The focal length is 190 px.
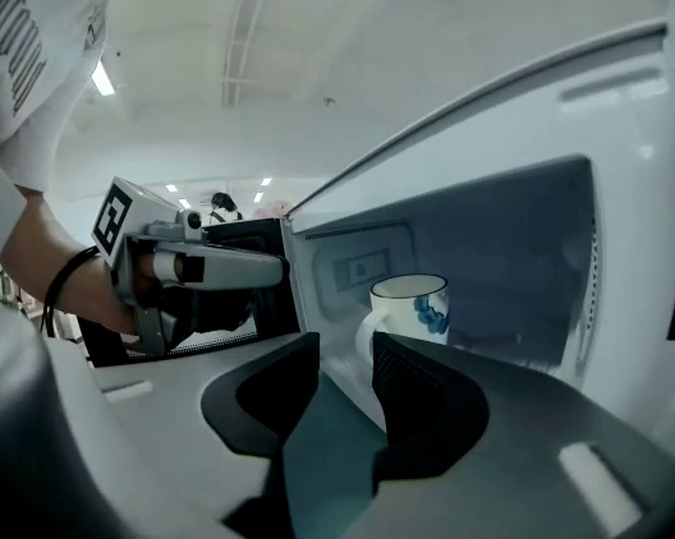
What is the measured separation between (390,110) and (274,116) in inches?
93.23

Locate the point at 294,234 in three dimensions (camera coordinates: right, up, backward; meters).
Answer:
(-0.058, 0.047, -0.253)

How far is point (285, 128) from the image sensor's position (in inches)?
107.56

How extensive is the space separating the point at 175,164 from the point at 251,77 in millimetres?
1730

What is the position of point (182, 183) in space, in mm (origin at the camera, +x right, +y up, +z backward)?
(-2411, 1227, -2306)

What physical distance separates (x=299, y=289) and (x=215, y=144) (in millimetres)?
3355

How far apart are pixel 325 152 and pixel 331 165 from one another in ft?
0.90

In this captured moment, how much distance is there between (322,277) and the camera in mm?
295

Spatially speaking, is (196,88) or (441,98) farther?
(441,98)

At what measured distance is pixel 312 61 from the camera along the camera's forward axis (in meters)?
1.80

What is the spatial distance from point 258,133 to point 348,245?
3404 millimetres

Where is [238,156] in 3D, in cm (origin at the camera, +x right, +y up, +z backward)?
(-160.8, 174.5, -254.2)

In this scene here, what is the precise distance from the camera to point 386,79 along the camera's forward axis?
7.344 feet

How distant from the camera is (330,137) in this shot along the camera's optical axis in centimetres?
314.6

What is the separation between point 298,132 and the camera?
2.86m

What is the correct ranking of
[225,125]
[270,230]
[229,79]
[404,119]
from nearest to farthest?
[270,230], [229,79], [225,125], [404,119]

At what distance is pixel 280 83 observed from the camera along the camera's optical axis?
2112mm

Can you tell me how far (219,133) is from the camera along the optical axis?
2.29 meters

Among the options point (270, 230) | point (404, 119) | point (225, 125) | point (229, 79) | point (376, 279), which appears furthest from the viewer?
point (404, 119)

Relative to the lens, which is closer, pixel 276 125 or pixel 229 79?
pixel 229 79

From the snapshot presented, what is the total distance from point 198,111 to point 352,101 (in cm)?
270.1

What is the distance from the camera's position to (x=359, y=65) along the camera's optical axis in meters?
1.94

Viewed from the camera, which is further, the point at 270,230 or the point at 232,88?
the point at 232,88
